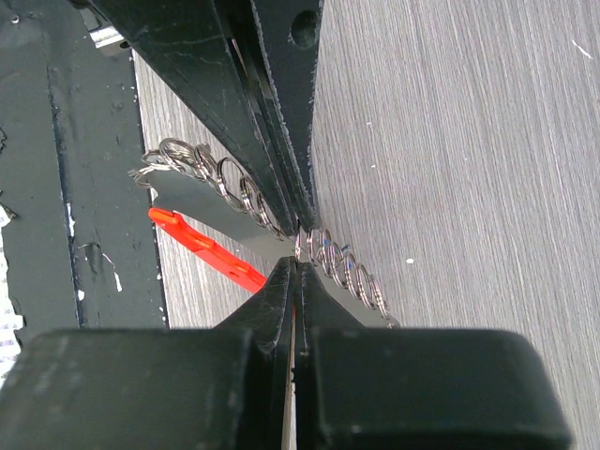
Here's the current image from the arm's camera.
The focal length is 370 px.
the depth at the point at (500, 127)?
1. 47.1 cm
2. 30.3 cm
2. 30.3 cm
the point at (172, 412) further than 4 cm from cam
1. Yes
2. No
2. No
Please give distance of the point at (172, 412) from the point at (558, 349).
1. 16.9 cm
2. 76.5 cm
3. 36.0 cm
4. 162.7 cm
3. 36.0 cm
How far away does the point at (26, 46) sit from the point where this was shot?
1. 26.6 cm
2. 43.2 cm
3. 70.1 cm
1. 26.6 cm
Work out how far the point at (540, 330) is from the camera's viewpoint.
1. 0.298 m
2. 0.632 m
1. 0.298 m
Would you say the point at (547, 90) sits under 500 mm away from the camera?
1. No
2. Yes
2. Yes
